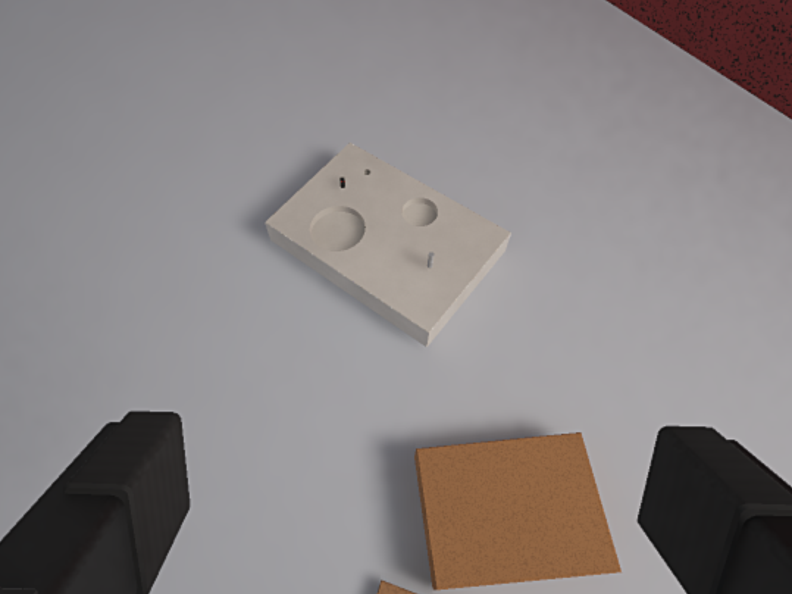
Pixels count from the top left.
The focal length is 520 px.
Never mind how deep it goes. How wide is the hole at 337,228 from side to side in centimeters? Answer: around 4.7 cm
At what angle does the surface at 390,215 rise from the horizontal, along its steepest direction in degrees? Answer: around 0 deg
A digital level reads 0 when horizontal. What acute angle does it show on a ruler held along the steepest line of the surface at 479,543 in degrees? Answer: around 0 deg
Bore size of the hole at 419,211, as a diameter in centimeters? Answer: around 3.0 cm
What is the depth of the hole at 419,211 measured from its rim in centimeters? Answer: around 0.7 cm
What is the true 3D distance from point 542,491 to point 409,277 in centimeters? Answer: around 18.0 cm
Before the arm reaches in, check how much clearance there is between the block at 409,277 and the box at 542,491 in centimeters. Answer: around 8.3 cm
